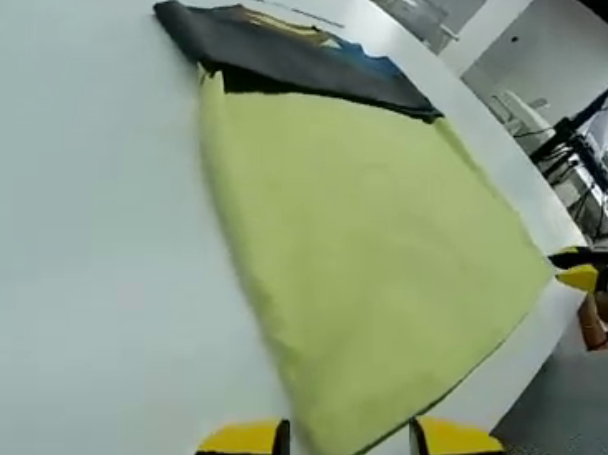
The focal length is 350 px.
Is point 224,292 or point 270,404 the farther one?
point 224,292

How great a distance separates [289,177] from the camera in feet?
0.668

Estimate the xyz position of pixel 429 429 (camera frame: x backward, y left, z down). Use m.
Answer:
(-0.088, -0.037, 0.061)

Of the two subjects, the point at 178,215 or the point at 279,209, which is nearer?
the point at 178,215

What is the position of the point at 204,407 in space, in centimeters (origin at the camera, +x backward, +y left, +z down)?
(-10.8, 3.7, 6.2)

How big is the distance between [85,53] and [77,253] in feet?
0.570

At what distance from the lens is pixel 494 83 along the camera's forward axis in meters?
4.243

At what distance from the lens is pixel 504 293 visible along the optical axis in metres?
0.249

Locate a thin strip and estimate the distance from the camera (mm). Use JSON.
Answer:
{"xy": [267, 2], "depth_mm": 442}

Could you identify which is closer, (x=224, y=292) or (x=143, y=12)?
(x=224, y=292)

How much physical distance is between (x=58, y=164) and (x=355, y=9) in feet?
2.706

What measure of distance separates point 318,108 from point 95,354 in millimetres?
243

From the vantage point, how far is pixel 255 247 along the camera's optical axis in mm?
162

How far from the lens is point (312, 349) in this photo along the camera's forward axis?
142mm

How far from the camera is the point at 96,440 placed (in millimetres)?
83

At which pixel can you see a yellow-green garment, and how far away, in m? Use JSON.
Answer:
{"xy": [363, 234], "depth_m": 0.205}

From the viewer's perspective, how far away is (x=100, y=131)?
162 mm

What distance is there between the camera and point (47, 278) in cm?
10.7

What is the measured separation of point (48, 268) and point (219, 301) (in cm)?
7.4

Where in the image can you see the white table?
(15, 250)
